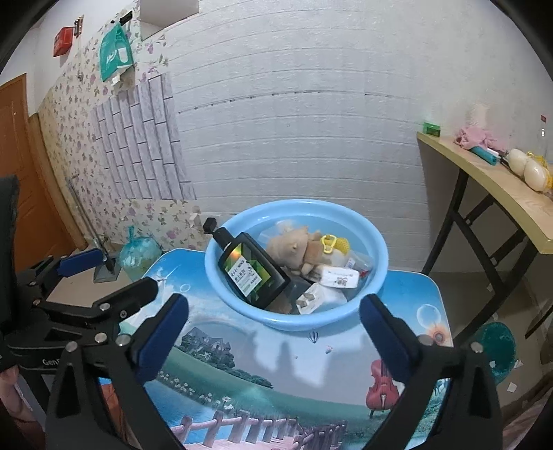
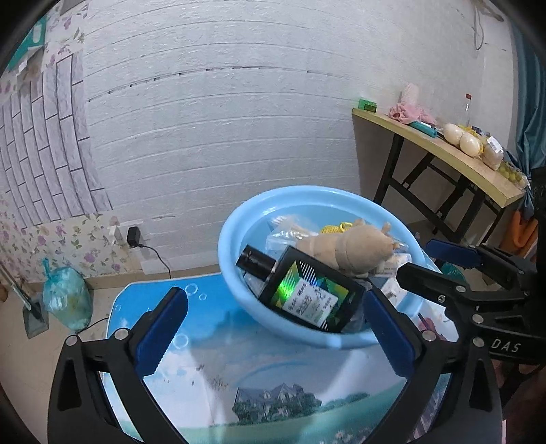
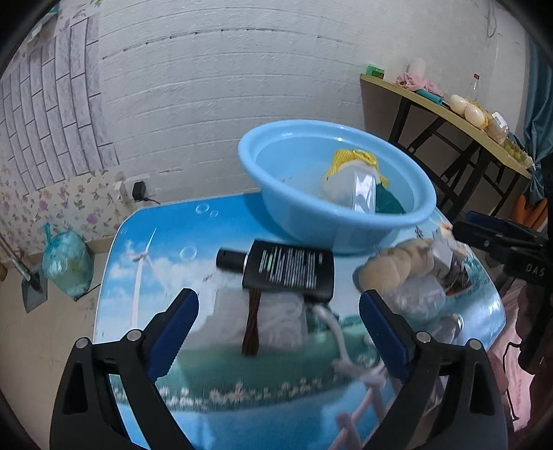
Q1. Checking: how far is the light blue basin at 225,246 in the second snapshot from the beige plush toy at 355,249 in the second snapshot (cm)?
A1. 13.2

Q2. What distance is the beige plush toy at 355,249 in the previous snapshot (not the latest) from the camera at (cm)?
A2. 18.0

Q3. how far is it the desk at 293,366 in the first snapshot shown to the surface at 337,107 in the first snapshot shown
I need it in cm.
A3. 68.9

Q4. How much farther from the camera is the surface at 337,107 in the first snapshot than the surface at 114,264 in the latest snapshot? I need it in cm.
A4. 35.9

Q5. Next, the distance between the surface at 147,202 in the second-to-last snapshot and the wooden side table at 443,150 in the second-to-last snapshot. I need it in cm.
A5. 88.9

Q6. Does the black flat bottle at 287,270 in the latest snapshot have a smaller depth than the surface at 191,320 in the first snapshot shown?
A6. Yes.

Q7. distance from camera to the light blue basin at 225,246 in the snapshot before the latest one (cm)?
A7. 21.9

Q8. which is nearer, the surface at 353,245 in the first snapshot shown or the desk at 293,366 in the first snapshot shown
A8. desk at 293,366 in the first snapshot shown

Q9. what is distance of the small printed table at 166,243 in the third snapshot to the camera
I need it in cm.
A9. 24.5

